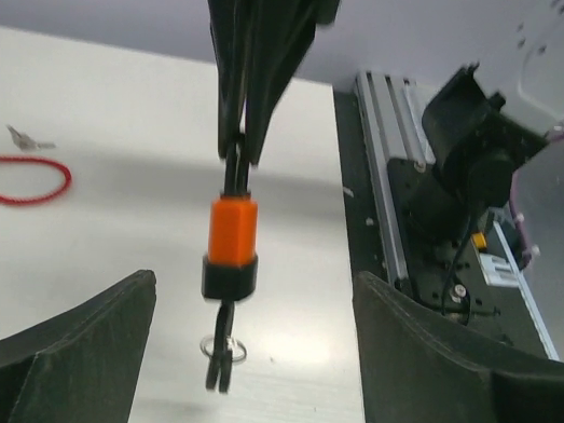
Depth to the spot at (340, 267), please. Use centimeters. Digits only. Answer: 38.0
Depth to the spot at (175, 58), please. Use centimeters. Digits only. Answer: 57.5
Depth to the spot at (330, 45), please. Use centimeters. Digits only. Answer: 62.8
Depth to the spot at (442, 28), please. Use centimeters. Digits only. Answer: 60.8
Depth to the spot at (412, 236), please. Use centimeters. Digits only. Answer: 40.8
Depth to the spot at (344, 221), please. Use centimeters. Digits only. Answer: 42.1
